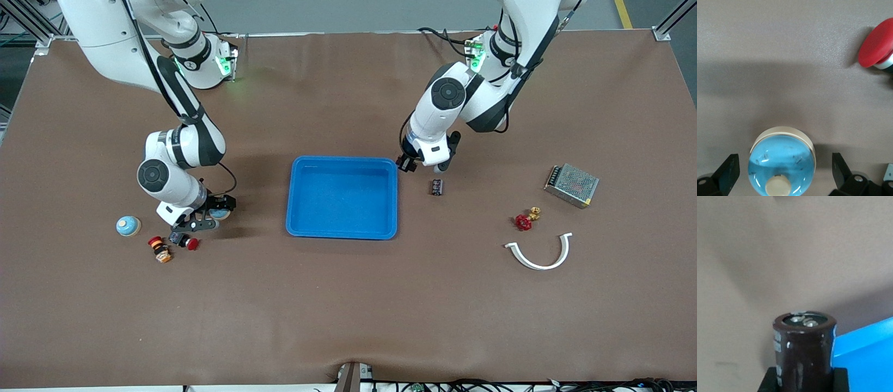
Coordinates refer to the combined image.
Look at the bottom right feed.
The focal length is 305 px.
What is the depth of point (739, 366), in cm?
26.0
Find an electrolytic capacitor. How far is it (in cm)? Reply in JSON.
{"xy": [804, 380], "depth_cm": 13.4}
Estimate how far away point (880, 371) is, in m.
0.260
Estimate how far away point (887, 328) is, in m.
0.217
